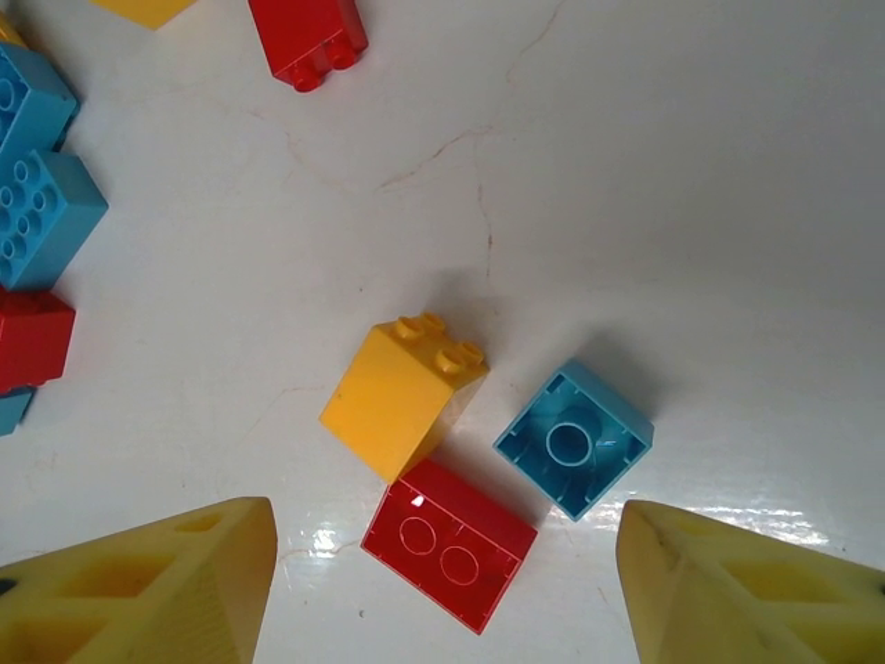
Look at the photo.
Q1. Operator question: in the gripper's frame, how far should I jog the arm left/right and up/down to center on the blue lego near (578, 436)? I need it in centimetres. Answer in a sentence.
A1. The in-plane displacement from the gripper axis to the blue lego near (578, 436) amounts to 3.9 centimetres to the right and 2.8 centimetres down.

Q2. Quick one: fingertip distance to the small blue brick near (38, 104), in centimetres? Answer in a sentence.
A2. From the fingertips, the distance to the small blue brick near (38, 104) comes to 25.4 centimetres.

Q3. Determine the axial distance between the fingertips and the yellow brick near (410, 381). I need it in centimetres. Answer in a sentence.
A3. The approach-axis offset between the TCP and the yellow brick near (410, 381) is 6.6 centimetres.

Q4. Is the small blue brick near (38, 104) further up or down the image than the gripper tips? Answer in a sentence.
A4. The small blue brick near (38, 104) is further up in the image.

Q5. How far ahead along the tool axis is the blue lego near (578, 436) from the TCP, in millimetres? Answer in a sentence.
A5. The along-axis distance from the fingertips to the blue lego near (578, 436) works out to 62 millimetres.

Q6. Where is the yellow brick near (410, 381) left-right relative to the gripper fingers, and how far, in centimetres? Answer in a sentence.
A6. For the fingers to line up with the yellow brick near (410, 381), the hand should shift 1.1 centimetres to the left.

